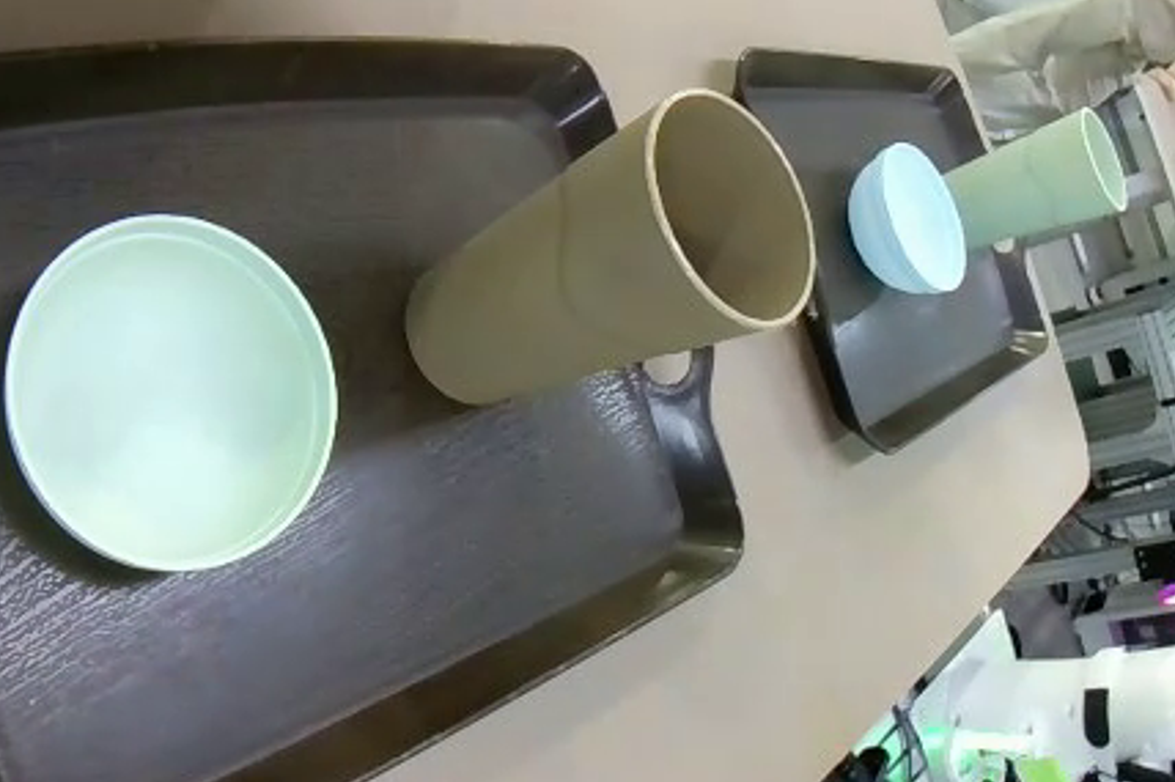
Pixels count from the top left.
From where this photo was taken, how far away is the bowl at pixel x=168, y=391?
32.3 centimeters.
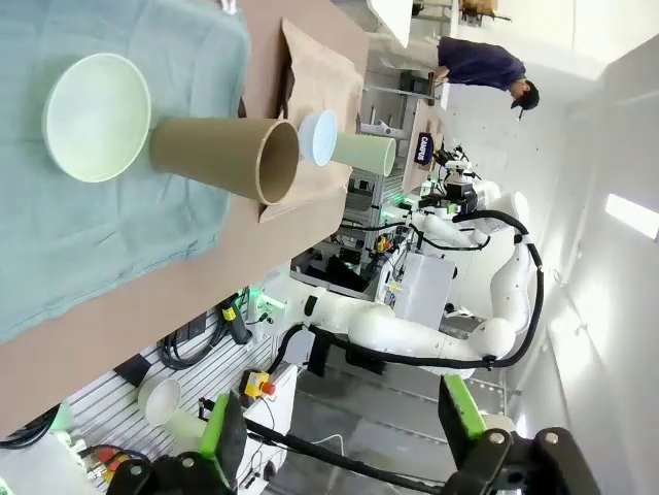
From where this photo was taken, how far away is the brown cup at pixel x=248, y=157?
33.6 centimeters.
